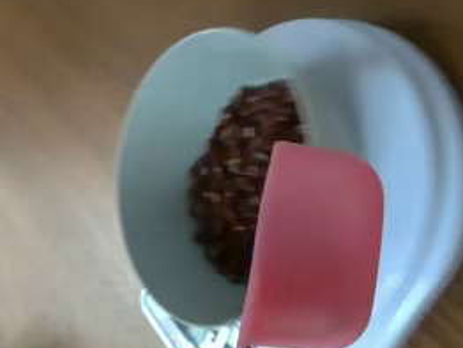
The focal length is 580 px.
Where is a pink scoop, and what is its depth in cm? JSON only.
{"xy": [311, 287], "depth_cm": 11.8}
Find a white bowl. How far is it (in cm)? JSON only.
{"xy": [221, 60], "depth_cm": 25.4}
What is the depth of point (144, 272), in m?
0.26
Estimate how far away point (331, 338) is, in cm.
12.0
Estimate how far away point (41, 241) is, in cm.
51.2
